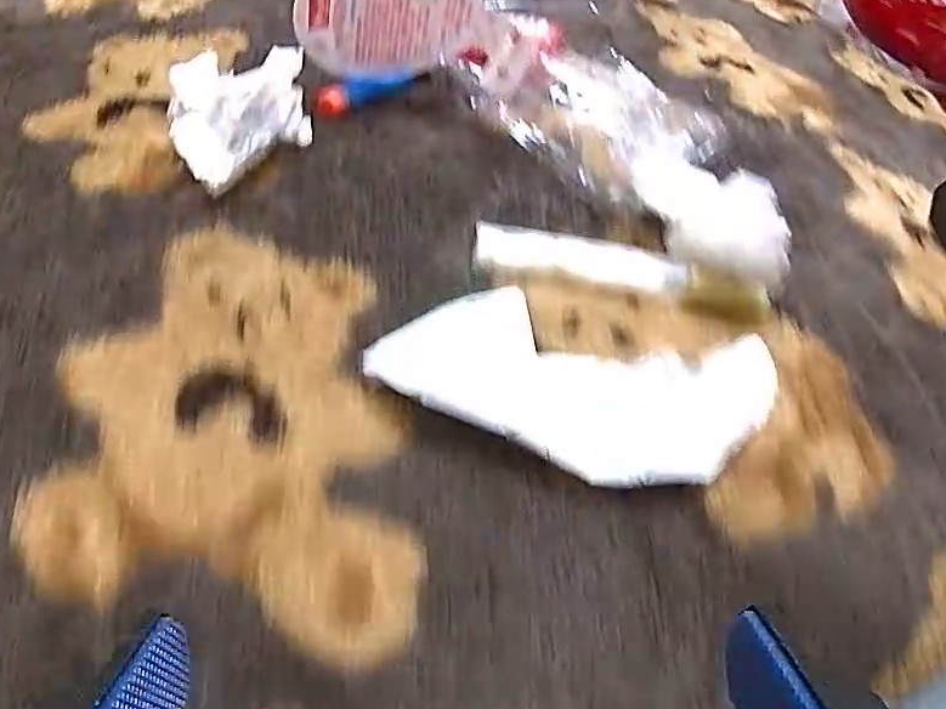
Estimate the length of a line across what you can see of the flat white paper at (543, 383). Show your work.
Actual size ≈ 10.8 cm
Opposite edges: (368, 348), (761, 428)
Size in the image = √((761 - 368)² + (428 - 348)²) = 401 px
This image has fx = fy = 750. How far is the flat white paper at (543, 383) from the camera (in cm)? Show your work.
Distance from the camera = focal length · actual size / size in the image = 750 · 10.8 / 401 = 20.2 cm
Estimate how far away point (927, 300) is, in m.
0.27
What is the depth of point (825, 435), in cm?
21.7
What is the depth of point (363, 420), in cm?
19.2
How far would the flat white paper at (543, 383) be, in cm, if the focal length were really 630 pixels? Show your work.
Distance from the camera = focal length · actual size / size in the image = 630 · 10.8 / 401 = 17.0 cm
